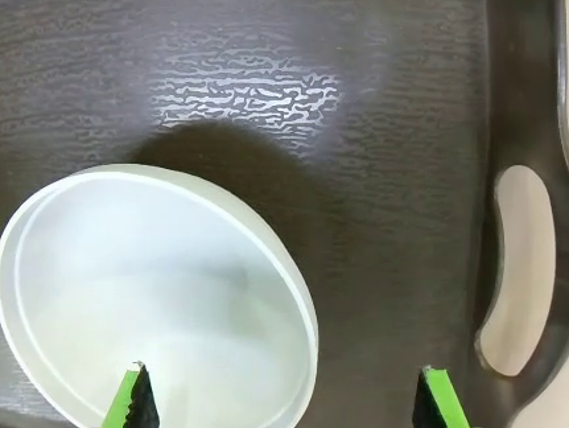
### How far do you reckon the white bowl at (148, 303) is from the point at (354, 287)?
My estimate is 3.2 inches.

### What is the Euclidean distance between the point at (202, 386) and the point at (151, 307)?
That's roughly 1.4 inches.

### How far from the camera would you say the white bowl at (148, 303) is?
Its depth is about 7.0 inches.

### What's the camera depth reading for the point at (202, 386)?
The point at (202, 386) sits about 6.8 inches away.

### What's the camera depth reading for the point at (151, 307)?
Roughly 7.0 inches from the viewpoint.

